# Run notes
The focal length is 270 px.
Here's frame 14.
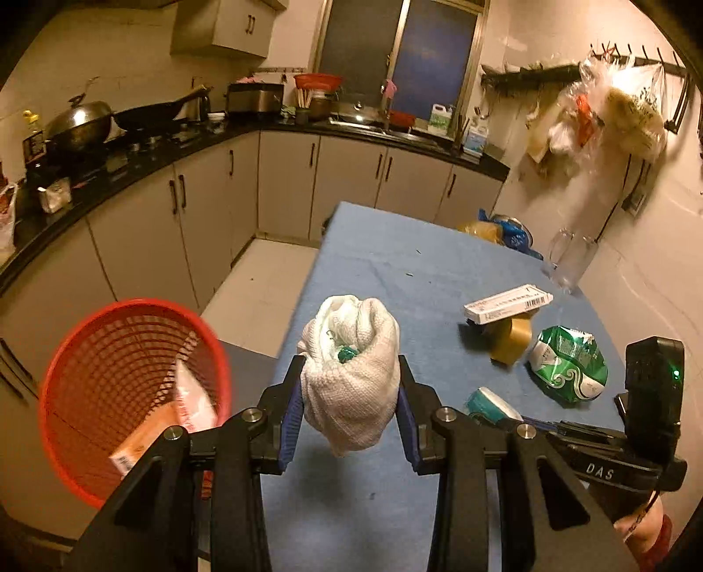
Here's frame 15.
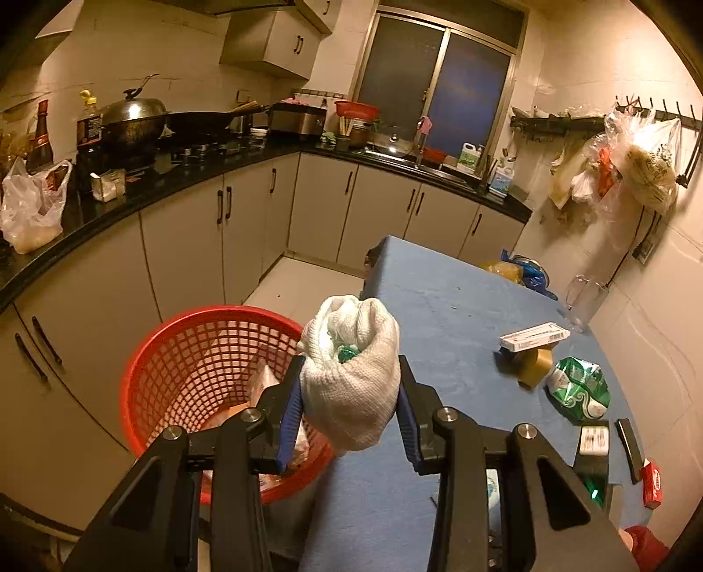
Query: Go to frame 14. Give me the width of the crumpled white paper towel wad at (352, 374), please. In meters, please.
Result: 0.040
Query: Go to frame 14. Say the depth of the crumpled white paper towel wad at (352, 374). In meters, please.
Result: 0.092
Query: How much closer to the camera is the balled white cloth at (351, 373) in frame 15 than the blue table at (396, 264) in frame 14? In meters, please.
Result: 0.355
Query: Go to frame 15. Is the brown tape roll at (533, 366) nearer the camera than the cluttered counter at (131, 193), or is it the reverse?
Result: brown tape roll
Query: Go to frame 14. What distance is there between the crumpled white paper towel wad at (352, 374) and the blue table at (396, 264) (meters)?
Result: 0.373
